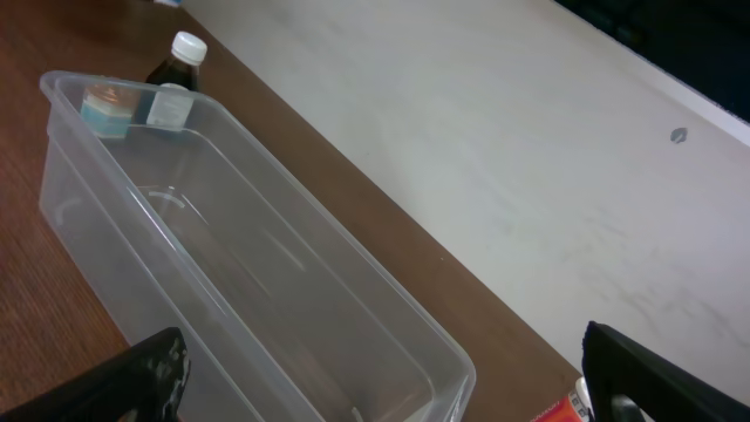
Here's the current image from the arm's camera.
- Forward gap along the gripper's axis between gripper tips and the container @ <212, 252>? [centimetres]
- 21.6 cm.
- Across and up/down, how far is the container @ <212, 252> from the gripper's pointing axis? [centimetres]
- Left: 14.2 cm / down: 10.3 cm.
